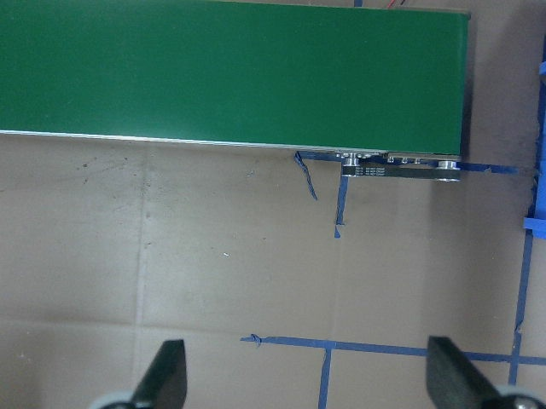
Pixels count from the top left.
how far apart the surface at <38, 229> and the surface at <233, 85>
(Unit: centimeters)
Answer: 31.9 cm
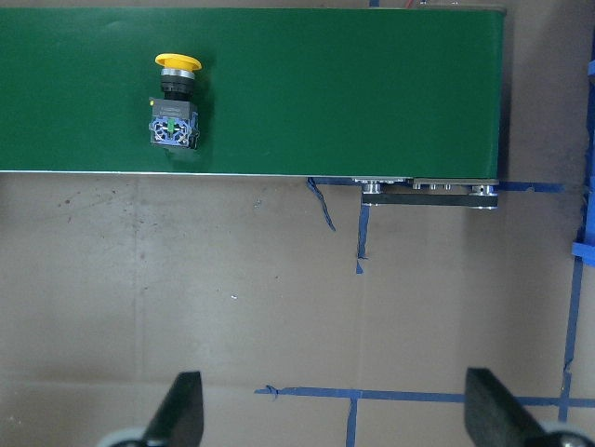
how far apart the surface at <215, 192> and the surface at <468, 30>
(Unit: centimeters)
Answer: 29.7 cm
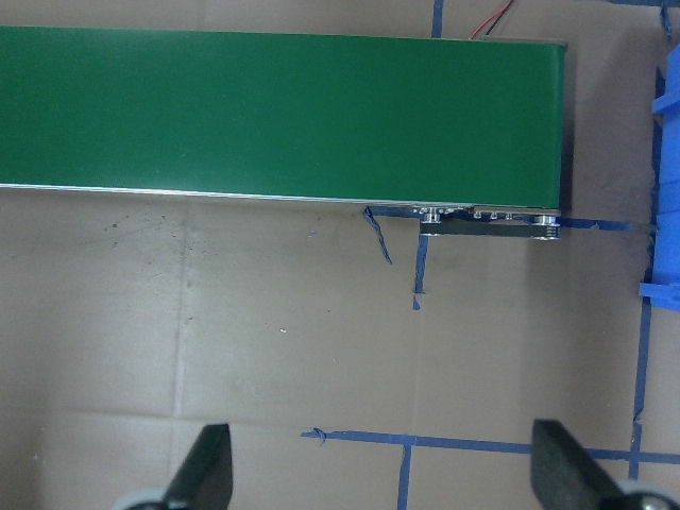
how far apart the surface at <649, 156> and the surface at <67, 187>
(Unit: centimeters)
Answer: 58.3 cm
